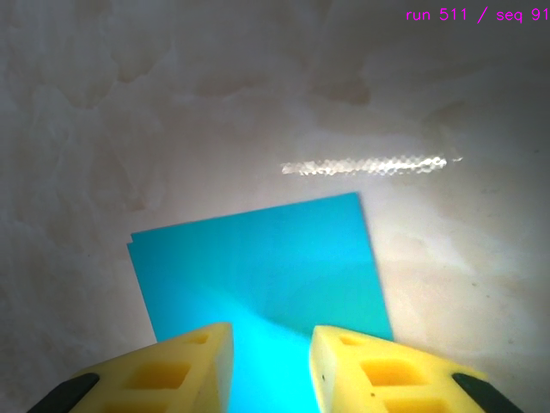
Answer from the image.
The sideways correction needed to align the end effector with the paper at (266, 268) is 3 mm left.
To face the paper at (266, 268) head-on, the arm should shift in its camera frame up.
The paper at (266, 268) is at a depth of 96 mm.
